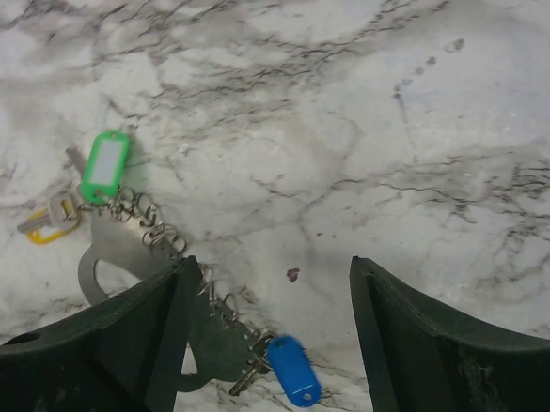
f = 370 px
### Sliding a ruler held flat across the picture from its top edge downward, which of the metal key @ 259,368 or the green key tag @ 102,175 does the ruler reach first?
The green key tag.

### Should someone behind the camera, looking the same way, grab the green key tag @ 102,175 with their left or right hand if they want to reach across their body?
Right.

### The gripper is over the green key tag @ 102,175 and must go to the blue plastic tag @ 286,356. Which way across the image should it move, left or right?
Right.

